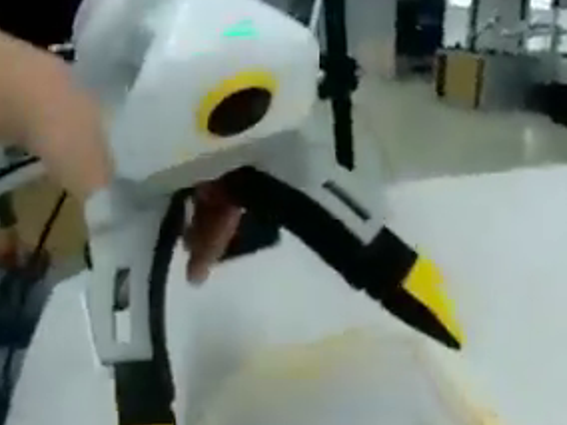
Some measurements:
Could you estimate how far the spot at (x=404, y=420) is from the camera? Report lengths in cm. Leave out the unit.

22.0

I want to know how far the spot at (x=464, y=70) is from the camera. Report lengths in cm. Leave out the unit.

430.2

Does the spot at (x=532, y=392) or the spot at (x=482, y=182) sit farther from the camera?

spot at (x=482, y=182)

